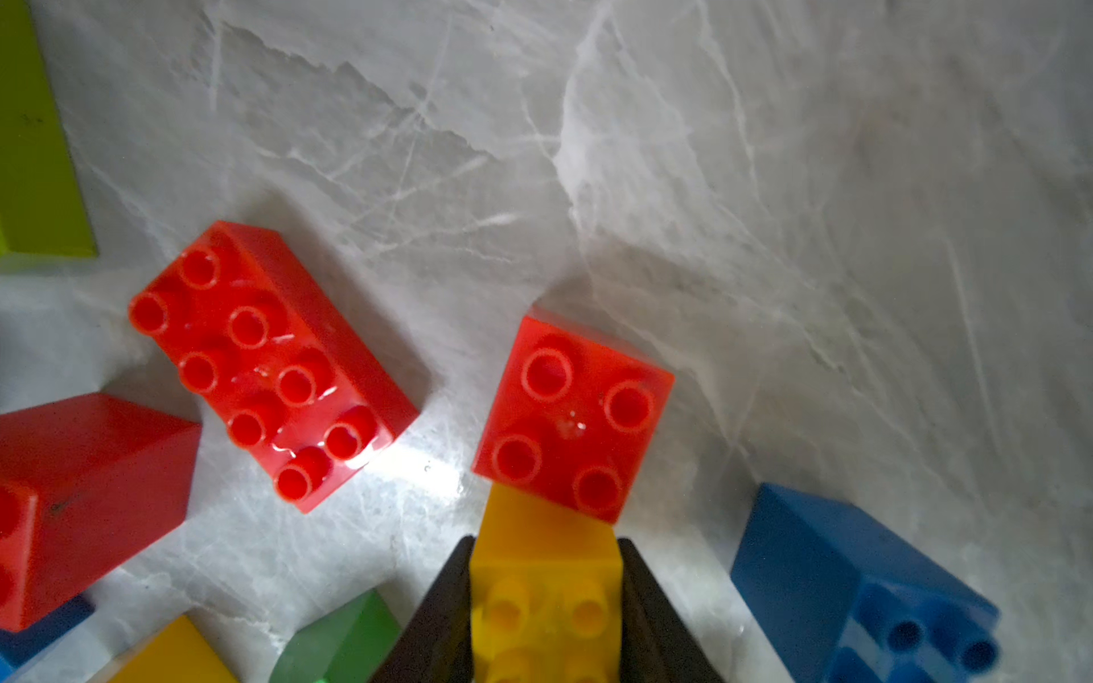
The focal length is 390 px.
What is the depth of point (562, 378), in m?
0.073
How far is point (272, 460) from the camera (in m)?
0.097
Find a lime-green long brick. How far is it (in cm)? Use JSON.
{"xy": [339, 648], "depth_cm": 10.4}
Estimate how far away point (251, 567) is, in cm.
12.1
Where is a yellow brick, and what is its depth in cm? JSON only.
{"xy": [544, 560], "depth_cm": 7.8}
